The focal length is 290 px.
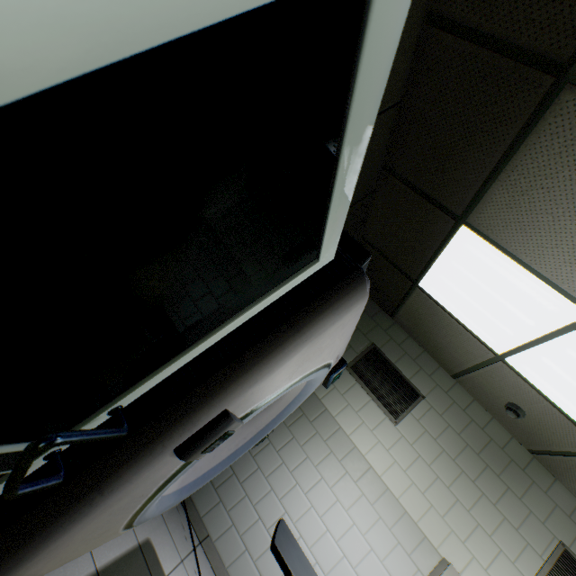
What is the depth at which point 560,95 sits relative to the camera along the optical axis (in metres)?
1.36

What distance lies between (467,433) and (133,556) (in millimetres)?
3385

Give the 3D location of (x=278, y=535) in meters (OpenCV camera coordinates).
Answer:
(-0.06, 1.56, 1.82)

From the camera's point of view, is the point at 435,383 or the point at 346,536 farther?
the point at 435,383

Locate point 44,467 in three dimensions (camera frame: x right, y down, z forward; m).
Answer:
(-0.94, 0.69, 1.11)

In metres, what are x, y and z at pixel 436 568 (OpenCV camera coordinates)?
(1.41, 2.67, 2.74)

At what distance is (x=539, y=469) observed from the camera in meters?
3.09

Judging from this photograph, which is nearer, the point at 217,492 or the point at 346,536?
the point at 346,536

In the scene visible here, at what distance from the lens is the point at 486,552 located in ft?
9.20

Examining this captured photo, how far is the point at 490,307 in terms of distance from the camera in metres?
2.42

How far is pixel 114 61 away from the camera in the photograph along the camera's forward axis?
11.8 inches

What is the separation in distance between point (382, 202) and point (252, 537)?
3.60m

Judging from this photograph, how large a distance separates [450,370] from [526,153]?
2.64 metres

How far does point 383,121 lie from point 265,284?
172cm

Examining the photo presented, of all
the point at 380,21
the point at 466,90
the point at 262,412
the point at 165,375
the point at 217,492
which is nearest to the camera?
the point at 380,21

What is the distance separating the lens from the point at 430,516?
9.69 feet

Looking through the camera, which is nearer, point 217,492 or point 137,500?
point 137,500

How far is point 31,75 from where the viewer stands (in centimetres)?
27

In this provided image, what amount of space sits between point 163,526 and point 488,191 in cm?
374

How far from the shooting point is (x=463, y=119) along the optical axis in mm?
1764

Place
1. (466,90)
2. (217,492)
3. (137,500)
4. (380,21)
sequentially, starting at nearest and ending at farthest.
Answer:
(380,21) → (137,500) → (466,90) → (217,492)

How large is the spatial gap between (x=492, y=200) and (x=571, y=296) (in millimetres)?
795

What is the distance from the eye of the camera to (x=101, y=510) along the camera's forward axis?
1.15 meters
